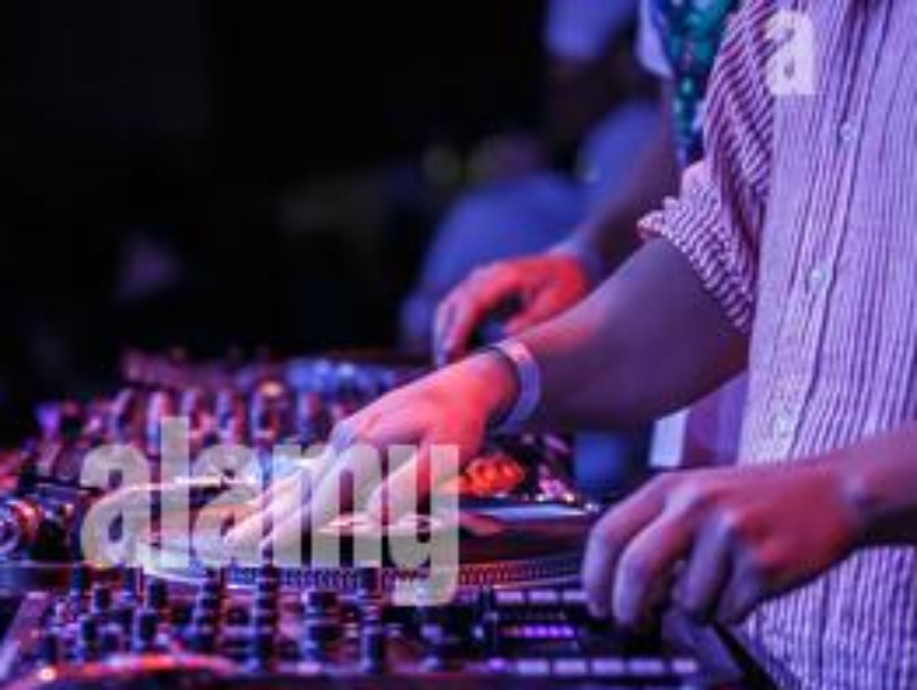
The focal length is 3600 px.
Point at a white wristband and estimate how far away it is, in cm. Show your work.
Position in the image: (523, 387)
Edge pixels: (519, 341), (519, 432)
Apparent size = 432 − 341 = 91 px
True size ≈ 5.5 cm
Distance from the camera = focal length × true size ÷ apparent size = 3600 × 5.5 ÷ 91 = 217.6 cm
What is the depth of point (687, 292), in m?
2.209
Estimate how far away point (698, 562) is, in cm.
167.7
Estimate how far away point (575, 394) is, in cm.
220.9
